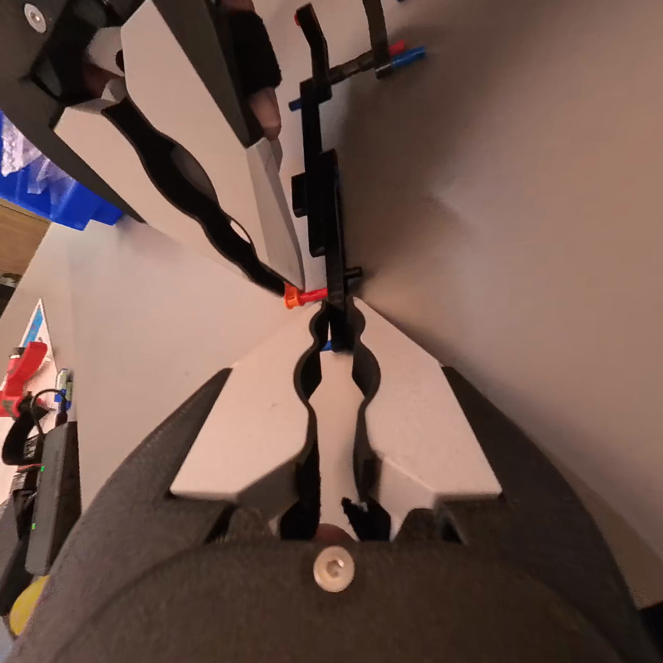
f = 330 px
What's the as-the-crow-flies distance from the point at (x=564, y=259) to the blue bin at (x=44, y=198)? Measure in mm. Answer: 432
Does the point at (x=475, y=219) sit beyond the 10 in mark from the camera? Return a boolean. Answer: False
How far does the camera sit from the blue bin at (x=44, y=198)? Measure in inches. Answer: 13.0
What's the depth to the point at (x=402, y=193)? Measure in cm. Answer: 15.4
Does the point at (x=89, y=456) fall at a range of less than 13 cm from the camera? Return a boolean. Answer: False
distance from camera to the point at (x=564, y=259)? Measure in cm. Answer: 11.0
